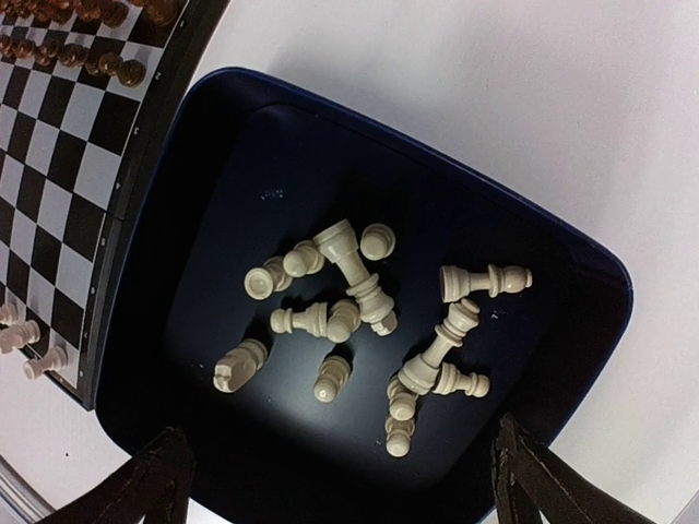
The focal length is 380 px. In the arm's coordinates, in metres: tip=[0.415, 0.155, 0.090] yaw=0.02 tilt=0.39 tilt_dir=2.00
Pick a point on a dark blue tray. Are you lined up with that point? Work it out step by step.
Dark blue tray: pixel (268, 163)
Spot straight below the gripper: (368, 348)
Error right in the picture ≈ -0.047 m
Error up in the picture ≈ 0.092 m
Picture right, in the arm's axes = (cos(yaw), sin(yaw)) = (cos(0.02), sin(0.02)) = (1.000, 0.020)
Picture up, in the arm's axes = (-sin(yaw), cos(yaw)) = (-0.020, 1.000)
Move = error right * picture right + error up * picture up = -0.047 * (1.000, 0.020) + 0.092 * (-0.020, 1.000) = (-0.049, 0.091) m
Target = tip + move = (0.415, 0.155) + (-0.049, 0.091) = (0.366, 0.246) m
Distance to move = sqrt((-0.049)^2 + 0.091^2) = 0.103 m
Lined up (within 0.02 m)? 0.103 >= 0.02, so no
